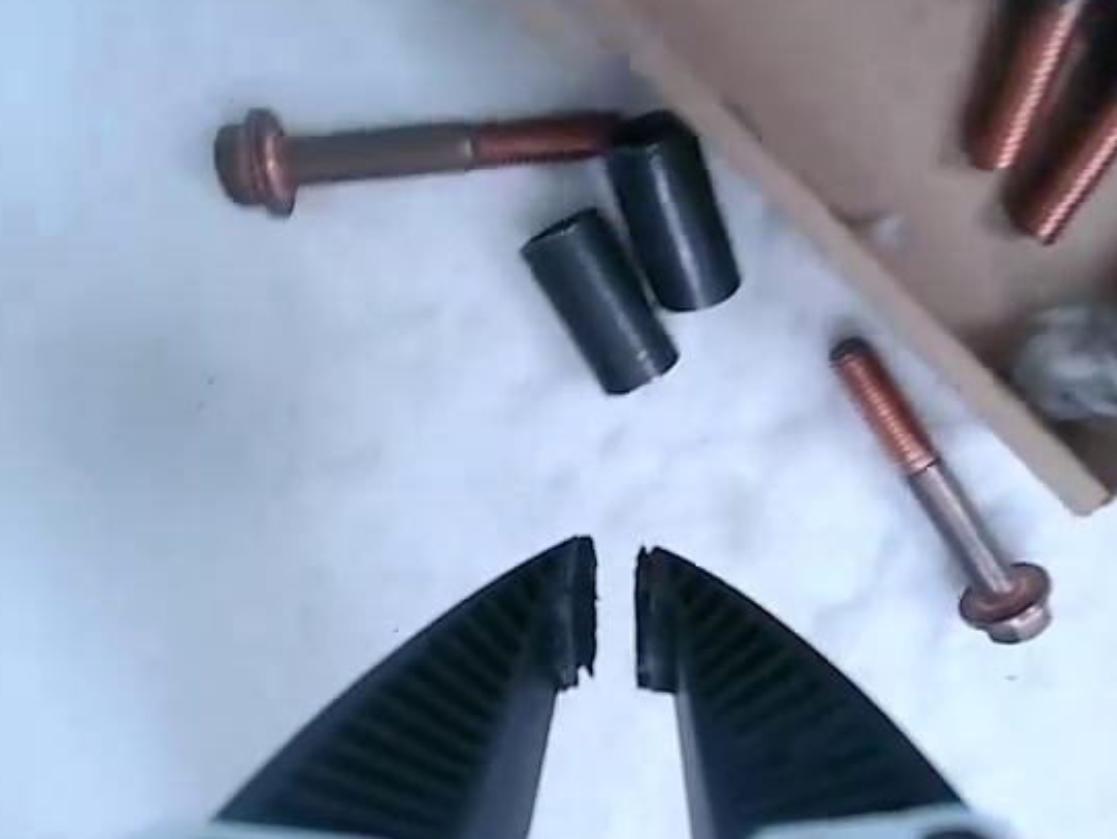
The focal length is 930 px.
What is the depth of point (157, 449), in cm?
20.8
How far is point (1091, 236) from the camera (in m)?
0.19
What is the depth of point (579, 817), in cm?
24.6
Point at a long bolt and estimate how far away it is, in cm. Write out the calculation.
Pixel: (385, 151)
Opposite edges: (215, 163), (568, 163)
Size in the image = 568 - 215 = 353 px
True size ~ 6.7 cm
Depth = focal length * true size / size in the image = 930 * 6.7 / 353 = 17.7 cm
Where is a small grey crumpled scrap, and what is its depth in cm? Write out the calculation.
Pixel: (1078, 358)
Opposite edges: (1079, 302), (1079, 420)
Size in the image = 420 - 302 = 118 px
True size ~ 2.4 cm
Depth = focal length * true size / size in the image = 930 * 2.4 / 118 = 18.9 cm
